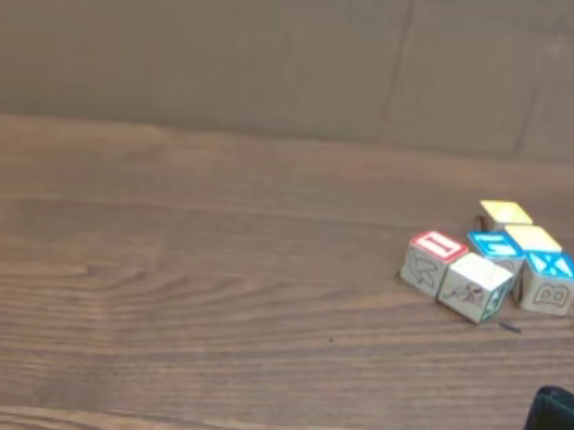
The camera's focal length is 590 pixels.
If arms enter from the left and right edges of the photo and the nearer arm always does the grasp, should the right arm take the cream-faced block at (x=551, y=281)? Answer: yes
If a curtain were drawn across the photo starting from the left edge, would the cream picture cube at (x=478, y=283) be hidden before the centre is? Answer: no
